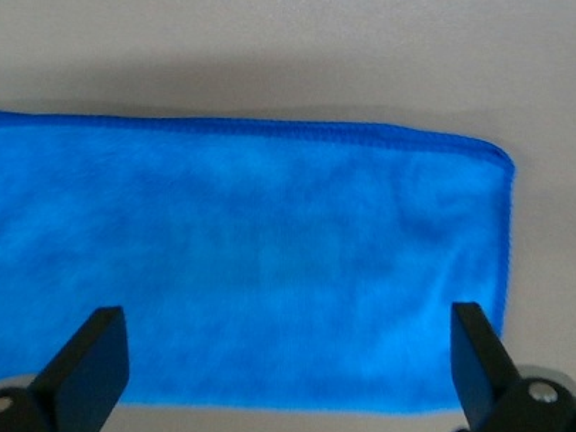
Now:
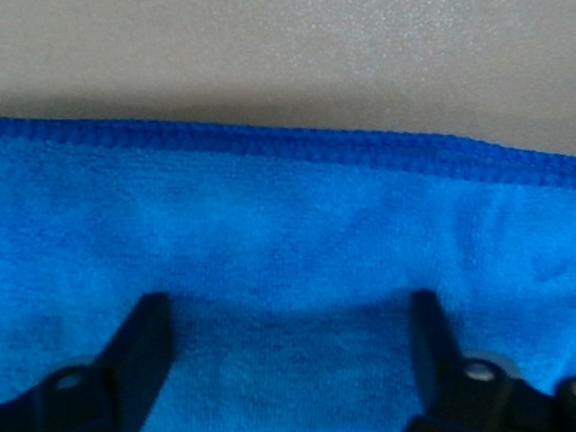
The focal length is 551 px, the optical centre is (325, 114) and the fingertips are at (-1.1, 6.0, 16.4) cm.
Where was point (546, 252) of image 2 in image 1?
[444, 190]
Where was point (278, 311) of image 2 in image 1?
[290, 224]
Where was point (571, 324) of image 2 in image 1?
[459, 231]
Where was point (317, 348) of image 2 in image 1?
[312, 245]
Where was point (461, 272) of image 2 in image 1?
[394, 202]
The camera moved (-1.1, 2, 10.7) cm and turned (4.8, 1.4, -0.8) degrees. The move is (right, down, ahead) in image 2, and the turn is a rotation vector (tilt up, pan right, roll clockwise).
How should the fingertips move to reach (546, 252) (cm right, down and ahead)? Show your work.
Match in image 1: (444, 190)
Lens distortion: small
Without the rotation = (444, 190) rotated by (-4.8, -1.4, 0.8) degrees = (430, 239)
Disparity in x = 430 − 546 = -116 px
Pixels from centre = 430 − 325 = 105 px
Depth = (focal length × move right − pixels from centre × move ahead) ÷ disparity = (551 × (-1.1) − 105 × 10.7) ÷ (-116) = (-606.1 − 1123.5) ÷ (-116) = -1729.6 ÷ (-116) = 14.9 cm
Right of the camera = (x − centre x) × depth ÷ focal length = (546 − 325) × 14.9 ÷ 551 = 6.0 cm
Down from the camera = (y − centre y) × depth ÷ focal length = (252 − 114) × 14.9 ÷ 551 = 3.7 cm
Offset = (right, down, depth) − fingertips = (6.0, 3.7, 14.9) − (-1.1, 6.0, 16.4) = (7.1, -2.3, -1.5) cm
Between the fingers? no
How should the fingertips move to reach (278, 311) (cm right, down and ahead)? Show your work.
Match in image 1: (290, 224)
Lens distortion: small, but the shift is too small to rely on once the turn is undone
Depth ≈ 14.5 cm
Right of the camera = (x − centre x) × depth ÷ focal length = (278 − 325) × 14.5 ÷ 551 = -1.2 cm
Down from the camera = (y − centre y) × depth ÷ focal length = (311 − 114) × 14.5 ÷ 551 = 5.2 cm
Offset = (right, down, depth) − fingertips = (-1.2, 5.2, 14.5) − (-1.1, 6.0, 16.4) = (-0.1, -0.8, -1.9) cm
Between the fingers? yes
